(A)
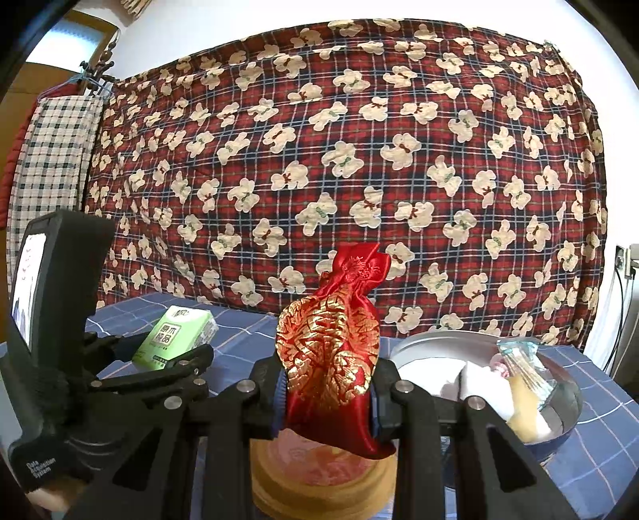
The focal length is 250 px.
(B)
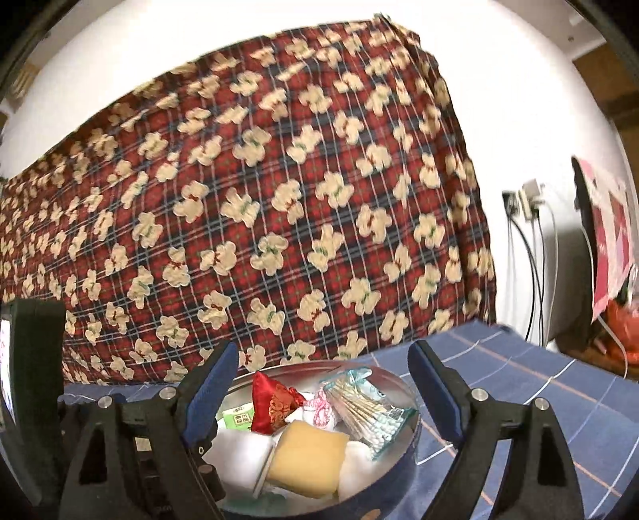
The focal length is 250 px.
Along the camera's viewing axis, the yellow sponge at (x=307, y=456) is 0.164 meters out.
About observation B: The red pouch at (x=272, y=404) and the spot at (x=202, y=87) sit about 0.624 meters from each other.
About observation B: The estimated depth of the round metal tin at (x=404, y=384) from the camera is 0.234 meters.
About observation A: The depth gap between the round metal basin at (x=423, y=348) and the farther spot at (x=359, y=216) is 0.096 meters.
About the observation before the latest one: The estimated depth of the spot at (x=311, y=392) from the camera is 0.086 meters.
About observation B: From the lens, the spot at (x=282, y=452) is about 0.162 meters away.
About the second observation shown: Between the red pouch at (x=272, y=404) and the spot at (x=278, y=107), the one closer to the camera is the red pouch at (x=272, y=404).
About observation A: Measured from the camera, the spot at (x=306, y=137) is 0.424 meters away.
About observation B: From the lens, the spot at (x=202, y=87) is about 0.384 meters away.
